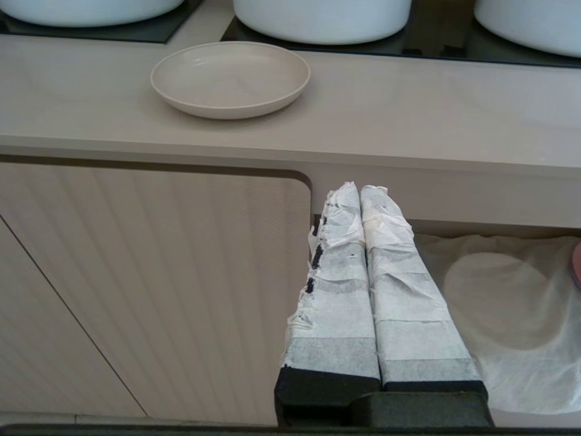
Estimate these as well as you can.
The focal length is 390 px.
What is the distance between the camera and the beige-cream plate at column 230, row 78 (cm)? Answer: Around 55.0 centimetres.
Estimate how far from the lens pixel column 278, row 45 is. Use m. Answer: Around 0.641 metres.
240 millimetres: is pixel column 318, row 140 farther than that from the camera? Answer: Yep.
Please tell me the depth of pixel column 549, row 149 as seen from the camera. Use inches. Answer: Around 17.0 inches.
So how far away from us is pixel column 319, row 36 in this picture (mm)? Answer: Around 617 millimetres.
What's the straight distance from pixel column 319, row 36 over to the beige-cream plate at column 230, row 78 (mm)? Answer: Around 170 millimetres.
